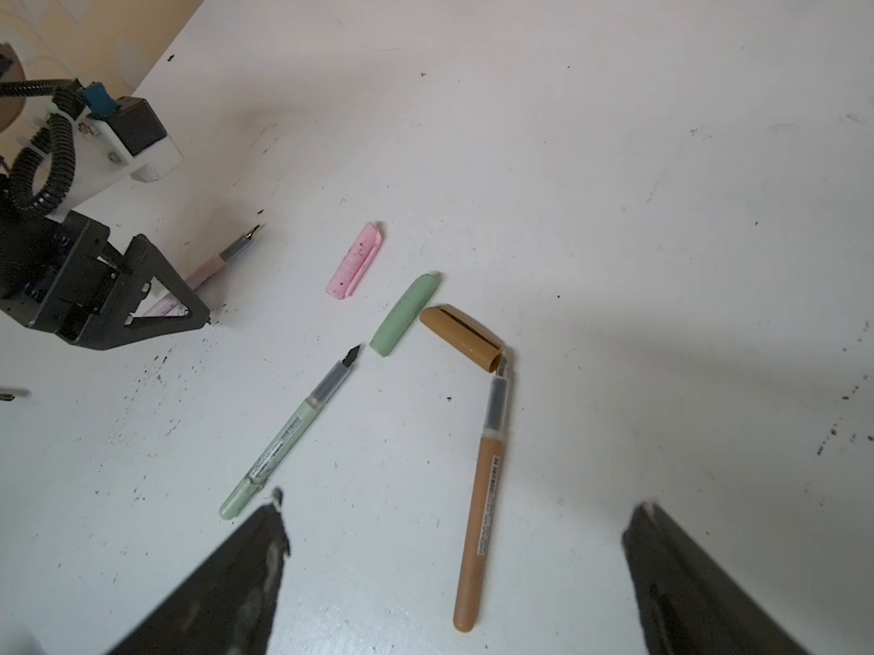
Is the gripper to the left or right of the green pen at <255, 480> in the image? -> right
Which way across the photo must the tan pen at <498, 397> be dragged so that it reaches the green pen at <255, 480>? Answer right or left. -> left
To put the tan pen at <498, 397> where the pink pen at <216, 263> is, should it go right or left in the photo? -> left
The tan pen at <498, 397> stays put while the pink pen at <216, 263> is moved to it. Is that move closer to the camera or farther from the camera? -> closer
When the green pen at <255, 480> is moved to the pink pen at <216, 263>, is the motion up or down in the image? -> up
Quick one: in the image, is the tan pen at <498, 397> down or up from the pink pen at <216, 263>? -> down
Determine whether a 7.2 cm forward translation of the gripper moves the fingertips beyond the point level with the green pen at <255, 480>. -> no
